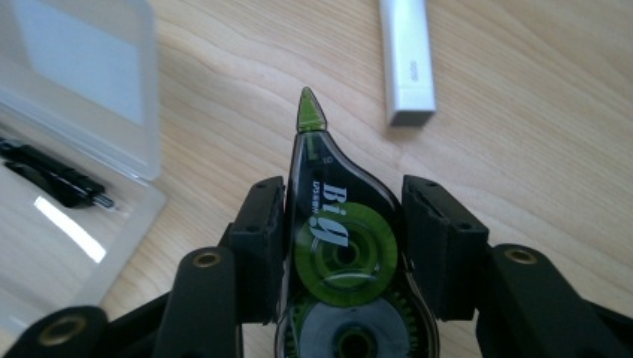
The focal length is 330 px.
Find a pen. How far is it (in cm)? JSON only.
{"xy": [78, 191], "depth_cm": 15.1}
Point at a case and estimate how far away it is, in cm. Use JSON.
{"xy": [79, 85], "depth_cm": 17.3}
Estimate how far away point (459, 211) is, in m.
0.076
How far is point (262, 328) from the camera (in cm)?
13.1
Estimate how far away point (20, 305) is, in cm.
14.2
